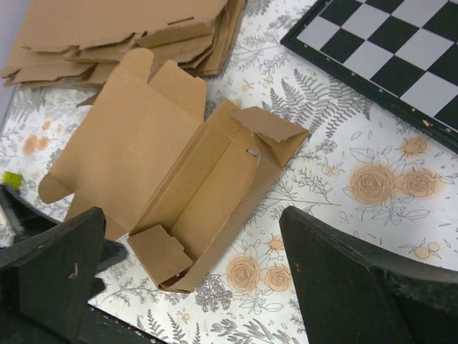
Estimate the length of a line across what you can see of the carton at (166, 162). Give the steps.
True size: about 22.7 cm
Endpoints: (90, 110), (247, 218)
Size in the image = sqrt((247 - 90)^2 + (218 - 110)^2) = 191 px
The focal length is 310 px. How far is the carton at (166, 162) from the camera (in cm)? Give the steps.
Distance = focal length * true size / size in the image = 310 * 22.7 / 191 = 36.8 cm
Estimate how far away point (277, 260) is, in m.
0.349
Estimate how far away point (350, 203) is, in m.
0.329
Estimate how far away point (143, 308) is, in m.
0.412
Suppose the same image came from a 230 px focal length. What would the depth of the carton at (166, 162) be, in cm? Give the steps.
Distance = focal length * true size / size in the image = 230 * 22.7 / 191 = 27.3 cm
